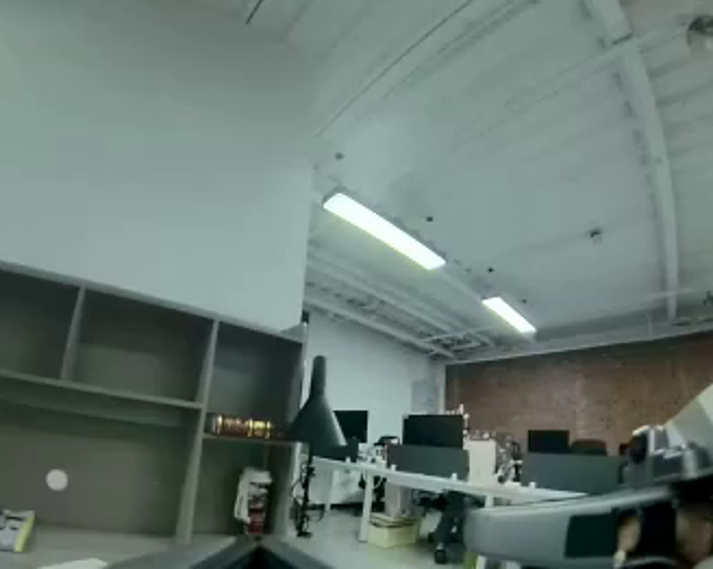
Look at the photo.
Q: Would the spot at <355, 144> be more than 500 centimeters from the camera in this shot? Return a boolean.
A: false
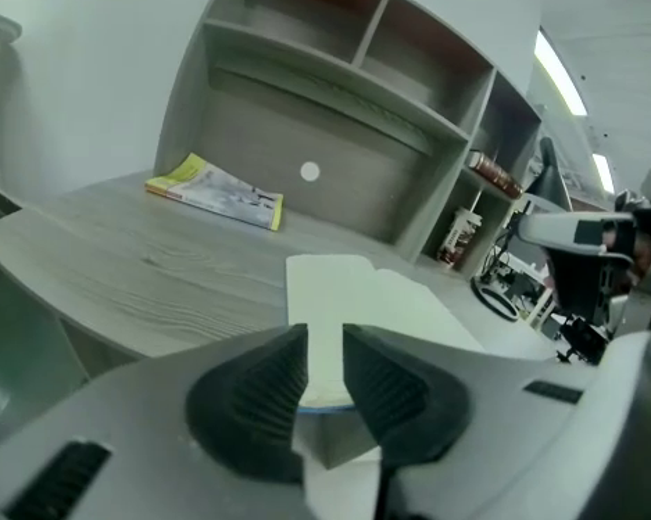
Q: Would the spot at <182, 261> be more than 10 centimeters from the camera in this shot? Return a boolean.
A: true
